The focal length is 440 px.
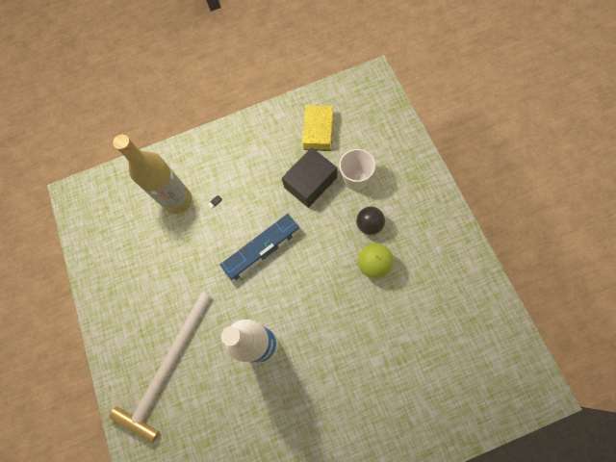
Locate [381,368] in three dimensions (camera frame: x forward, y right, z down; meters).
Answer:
(0.959, 0.160, 0.298)

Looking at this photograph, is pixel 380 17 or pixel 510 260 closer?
pixel 510 260

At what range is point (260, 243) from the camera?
102.2cm

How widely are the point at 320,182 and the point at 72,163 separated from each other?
1378 mm

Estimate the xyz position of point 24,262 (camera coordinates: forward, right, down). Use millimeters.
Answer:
(1787, -1148, 127)

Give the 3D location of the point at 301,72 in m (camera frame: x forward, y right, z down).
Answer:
(1.967, -0.028, -0.706)

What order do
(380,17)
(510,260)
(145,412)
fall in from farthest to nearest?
(380,17) > (510,260) > (145,412)

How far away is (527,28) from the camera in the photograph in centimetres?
195.8

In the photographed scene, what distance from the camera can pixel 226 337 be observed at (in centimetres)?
70.2

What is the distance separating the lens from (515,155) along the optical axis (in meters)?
1.785

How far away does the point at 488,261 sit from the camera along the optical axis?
101.2 centimetres

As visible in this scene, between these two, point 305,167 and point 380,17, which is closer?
point 305,167

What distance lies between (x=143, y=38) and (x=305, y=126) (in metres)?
1.405

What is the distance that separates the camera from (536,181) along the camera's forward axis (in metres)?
1.746

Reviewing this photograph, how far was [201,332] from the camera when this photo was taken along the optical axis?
100.7 centimetres

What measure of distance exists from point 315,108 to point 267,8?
1242 millimetres

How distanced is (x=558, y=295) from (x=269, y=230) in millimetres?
1186

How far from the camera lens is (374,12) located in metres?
2.038

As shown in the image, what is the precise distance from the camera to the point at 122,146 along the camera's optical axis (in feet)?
2.681

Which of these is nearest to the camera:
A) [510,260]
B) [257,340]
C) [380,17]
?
[257,340]

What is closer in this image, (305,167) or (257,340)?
(257,340)

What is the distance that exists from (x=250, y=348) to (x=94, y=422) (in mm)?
1156

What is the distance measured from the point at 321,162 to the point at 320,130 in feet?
0.329
